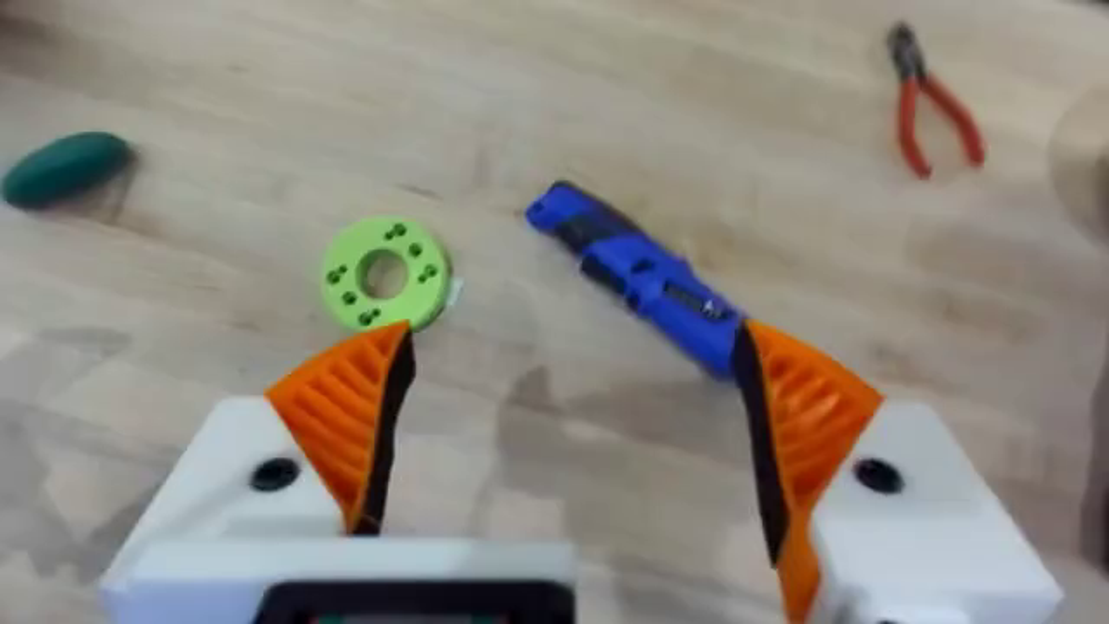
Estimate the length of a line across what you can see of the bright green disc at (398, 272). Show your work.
Real size ≈ 9.1 cm
Edge pixels: (323, 275), (449, 271)
Apparent size = √((449 - 323)² + (275 - 271)²) = 126 px
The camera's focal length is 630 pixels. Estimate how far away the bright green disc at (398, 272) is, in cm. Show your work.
Depth = focal length × real size / apparent size = 630 × 9.1 / 126 = 45.5 cm
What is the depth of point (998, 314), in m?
0.474
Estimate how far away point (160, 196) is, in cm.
47.7
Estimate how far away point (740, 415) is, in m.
0.457
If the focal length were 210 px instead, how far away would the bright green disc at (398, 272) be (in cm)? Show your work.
Depth = focal length × real size / apparent size = 210 × 9.1 / 126 = 15.2 cm
